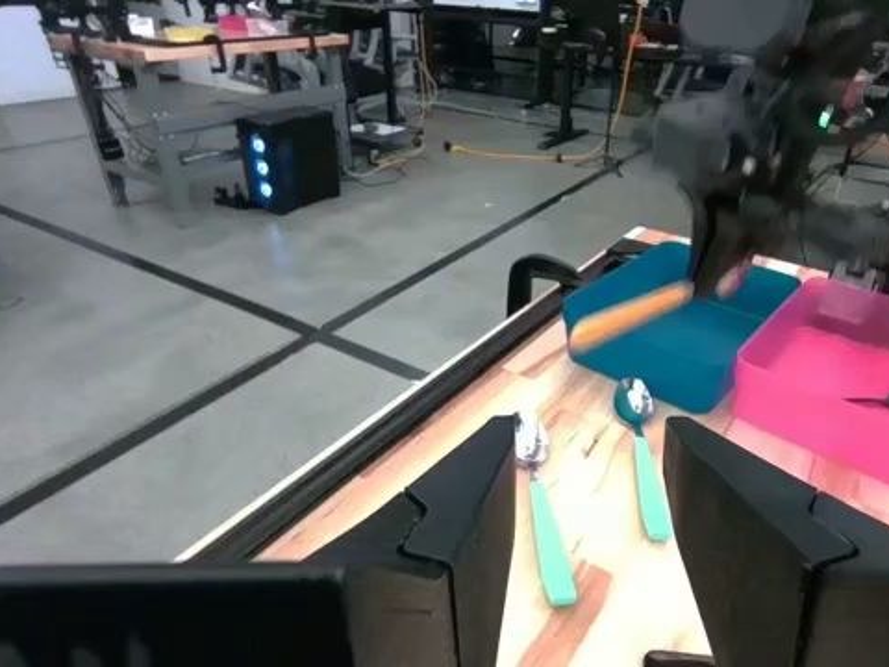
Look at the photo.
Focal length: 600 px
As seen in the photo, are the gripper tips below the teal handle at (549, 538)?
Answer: No.
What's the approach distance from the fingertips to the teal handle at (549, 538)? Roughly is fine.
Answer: 26 cm ahead.
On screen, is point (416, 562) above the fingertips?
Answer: No.
